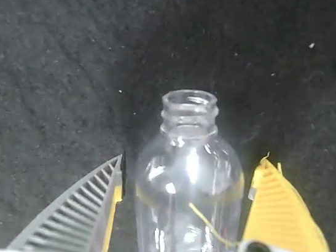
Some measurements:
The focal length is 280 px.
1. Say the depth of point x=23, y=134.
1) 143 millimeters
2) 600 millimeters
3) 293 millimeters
1
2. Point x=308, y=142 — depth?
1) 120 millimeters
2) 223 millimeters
1
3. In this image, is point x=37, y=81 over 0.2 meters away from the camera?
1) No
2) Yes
1
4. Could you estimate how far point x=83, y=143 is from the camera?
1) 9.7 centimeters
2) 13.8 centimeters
2
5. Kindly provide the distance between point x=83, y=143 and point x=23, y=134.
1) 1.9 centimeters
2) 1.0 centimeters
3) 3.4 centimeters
3
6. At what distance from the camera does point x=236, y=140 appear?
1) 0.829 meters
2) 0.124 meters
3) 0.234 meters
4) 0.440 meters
2
